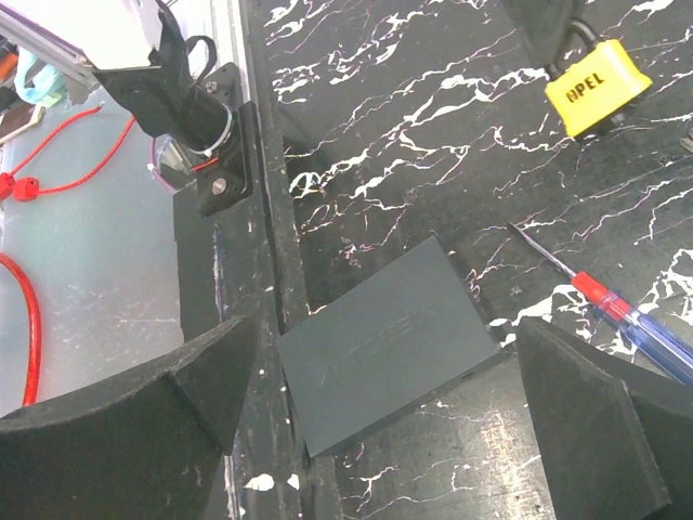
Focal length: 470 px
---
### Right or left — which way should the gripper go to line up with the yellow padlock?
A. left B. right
B. right

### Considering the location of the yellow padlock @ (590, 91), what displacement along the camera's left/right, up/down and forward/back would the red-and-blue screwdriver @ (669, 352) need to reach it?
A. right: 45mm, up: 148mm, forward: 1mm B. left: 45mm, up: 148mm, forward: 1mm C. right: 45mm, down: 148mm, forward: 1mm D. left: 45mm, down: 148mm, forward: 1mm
B. left: 45mm, up: 148mm, forward: 1mm

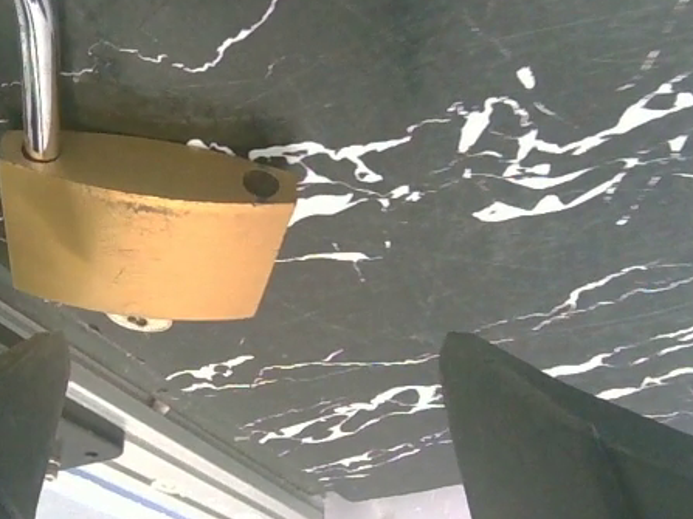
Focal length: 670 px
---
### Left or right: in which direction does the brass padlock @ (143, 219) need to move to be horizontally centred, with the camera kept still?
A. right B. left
A. right

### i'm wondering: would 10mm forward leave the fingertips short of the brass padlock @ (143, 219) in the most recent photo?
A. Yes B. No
A. Yes

